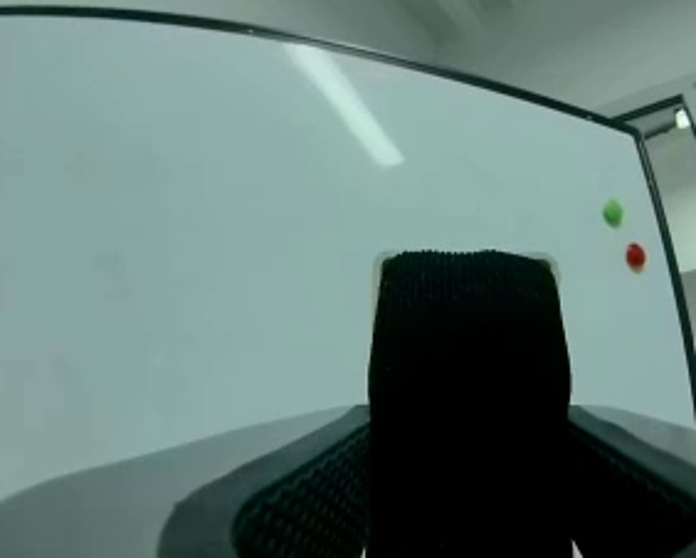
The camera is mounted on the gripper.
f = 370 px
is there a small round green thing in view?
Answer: yes, there is
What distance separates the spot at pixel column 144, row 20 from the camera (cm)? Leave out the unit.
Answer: 38.0
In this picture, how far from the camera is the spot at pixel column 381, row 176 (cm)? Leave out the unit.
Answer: 34.9
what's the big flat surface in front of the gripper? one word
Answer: whiteboard
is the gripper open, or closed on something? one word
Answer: closed
